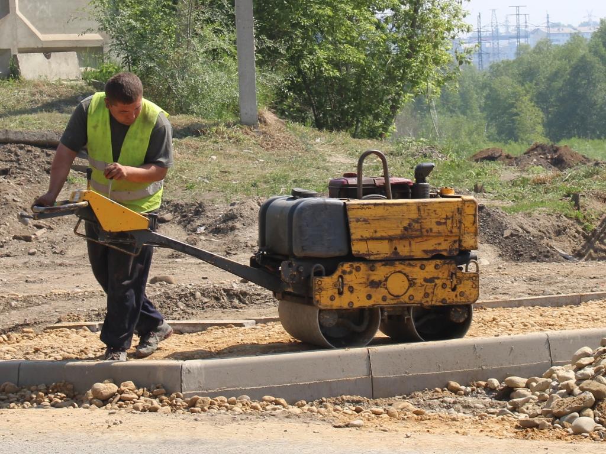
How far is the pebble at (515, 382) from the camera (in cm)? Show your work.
Edge pixels: (504, 381), (526, 383)
Actual span ≈ 13.9 cm
Span in pixels = √((526 - 504)² + (383 - 381)²) = 22 px
Focal length ≈ 1770 px
Distance from the camera = focal length × actual span / span in pixels = 1770 × 13.9 / 22 = 1118.3 cm
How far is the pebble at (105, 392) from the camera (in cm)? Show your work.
Edge pixels: (90, 391), (117, 391)
Actual span ≈ 16.1 cm
Span in pixels = 117 - 90 = 27 px
Distance from the camera = focal length × actual span / span in pixels = 1770 × 16.1 / 27 = 1055.4 cm
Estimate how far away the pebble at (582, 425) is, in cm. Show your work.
Edge pixels: (571, 425), (595, 425)
Actual span ≈ 12.9 cm
Span in pixels = 595 - 571 = 24 px
Distance from the camera = focal length × actual span / span in pixels = 1770 × 12.9 / 24 = 951.4 cm
